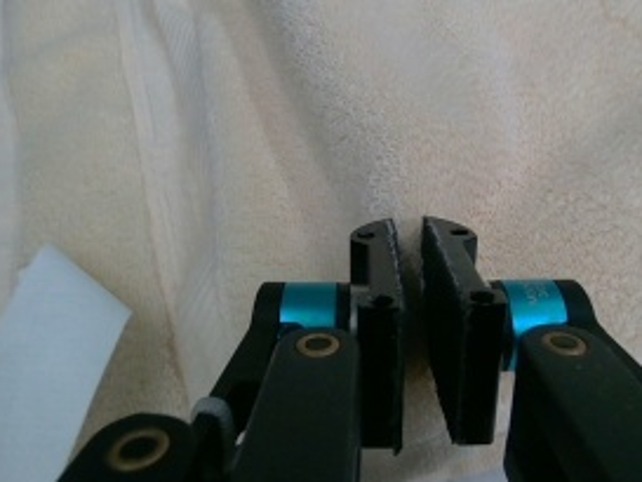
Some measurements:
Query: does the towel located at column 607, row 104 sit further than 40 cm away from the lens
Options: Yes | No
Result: No
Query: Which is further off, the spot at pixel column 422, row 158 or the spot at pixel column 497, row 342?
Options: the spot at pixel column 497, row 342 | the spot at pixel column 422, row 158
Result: the spot at pixel column 422, row 158
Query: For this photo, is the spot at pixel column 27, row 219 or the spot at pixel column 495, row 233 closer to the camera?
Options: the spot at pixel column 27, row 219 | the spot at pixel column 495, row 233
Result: the spot at pixel column 495, row 233
